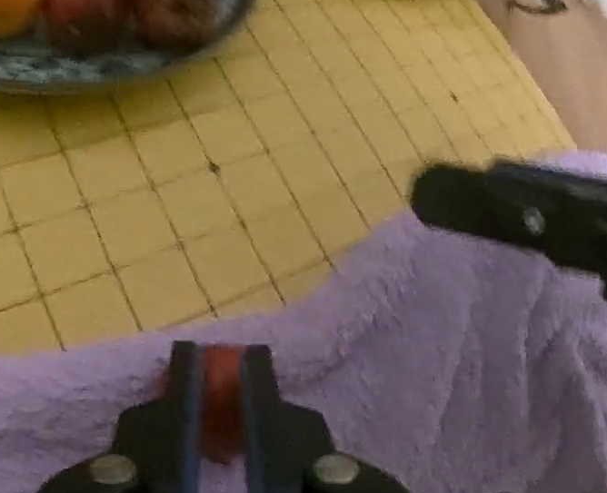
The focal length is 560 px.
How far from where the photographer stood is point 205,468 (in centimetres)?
14.6

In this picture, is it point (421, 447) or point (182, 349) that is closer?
point (182, 349)

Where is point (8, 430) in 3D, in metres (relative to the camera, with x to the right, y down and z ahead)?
(-0.073, 0.049, 0.122)

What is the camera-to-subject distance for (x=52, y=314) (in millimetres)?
150

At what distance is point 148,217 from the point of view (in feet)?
0.573

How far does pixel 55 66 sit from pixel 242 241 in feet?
0.290

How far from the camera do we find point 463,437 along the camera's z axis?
0.607ft

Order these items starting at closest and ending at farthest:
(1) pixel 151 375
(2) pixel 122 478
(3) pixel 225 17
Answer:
(2) pixel 122 478 < (1) pixel 151 375 < (3) pixel 225 17

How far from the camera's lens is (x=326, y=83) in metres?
0.234

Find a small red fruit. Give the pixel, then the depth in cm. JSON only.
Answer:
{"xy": [223, 401], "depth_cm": 12.5}

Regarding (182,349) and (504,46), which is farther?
(504,46)

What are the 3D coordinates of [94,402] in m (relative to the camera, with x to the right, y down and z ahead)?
(-0.053, 0.041, 0.133)

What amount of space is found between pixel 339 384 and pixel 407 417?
0.086ft

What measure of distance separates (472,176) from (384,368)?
7.1 centimetres

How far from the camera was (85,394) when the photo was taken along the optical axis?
133 mm

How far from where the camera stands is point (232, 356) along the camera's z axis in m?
0.128

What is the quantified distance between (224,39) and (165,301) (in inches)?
3.79

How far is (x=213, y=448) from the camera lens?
134 millimetres
